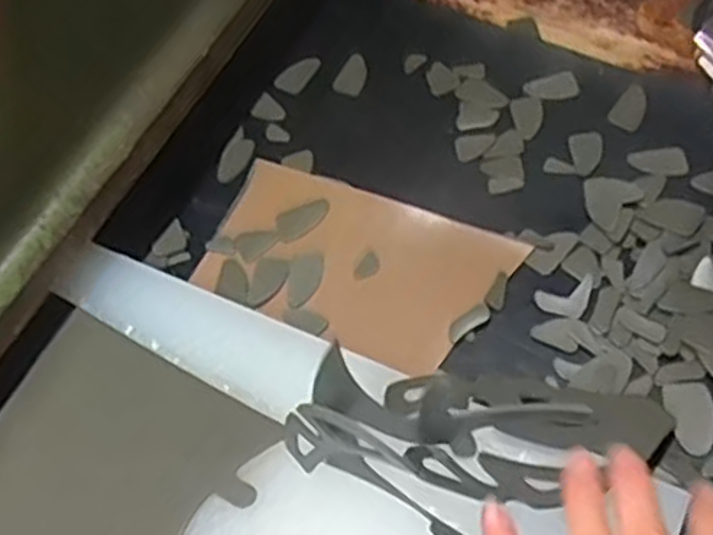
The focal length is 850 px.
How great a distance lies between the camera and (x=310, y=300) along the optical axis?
527 mm

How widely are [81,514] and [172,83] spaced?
9.89 inches

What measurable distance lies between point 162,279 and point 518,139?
256 millimetres

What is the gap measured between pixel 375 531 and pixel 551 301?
0.183 m

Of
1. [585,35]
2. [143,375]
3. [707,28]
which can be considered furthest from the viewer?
[585,35]

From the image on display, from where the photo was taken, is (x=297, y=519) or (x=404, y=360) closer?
(x=297, y=519)

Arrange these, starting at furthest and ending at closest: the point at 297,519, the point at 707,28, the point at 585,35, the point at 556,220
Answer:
the point at 585,35
the point at 556,220
the point at 297,519
the point at 707,28

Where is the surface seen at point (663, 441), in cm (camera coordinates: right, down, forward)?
(16.6, 9.4, 45.4)

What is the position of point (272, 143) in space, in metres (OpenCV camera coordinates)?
(-0.059, -0.087, 0.600)

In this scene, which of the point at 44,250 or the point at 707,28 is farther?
the point at 44,250

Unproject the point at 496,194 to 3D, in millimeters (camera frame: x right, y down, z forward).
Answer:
(93, -48, 557)

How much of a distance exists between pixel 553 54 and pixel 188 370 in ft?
1.131

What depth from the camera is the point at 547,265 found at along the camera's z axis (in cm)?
52.3

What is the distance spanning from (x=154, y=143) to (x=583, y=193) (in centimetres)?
27.3

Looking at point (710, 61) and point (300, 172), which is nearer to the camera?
point (710, 61)

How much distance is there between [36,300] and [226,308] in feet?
0.333

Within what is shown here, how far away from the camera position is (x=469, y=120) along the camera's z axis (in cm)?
59.2

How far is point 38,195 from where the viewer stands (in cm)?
47.2

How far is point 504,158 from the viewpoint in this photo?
0.570m

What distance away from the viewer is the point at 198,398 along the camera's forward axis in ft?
1.509

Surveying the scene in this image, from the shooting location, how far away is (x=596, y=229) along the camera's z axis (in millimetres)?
531

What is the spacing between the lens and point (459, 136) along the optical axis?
0.587m

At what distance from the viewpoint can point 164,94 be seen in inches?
20.09
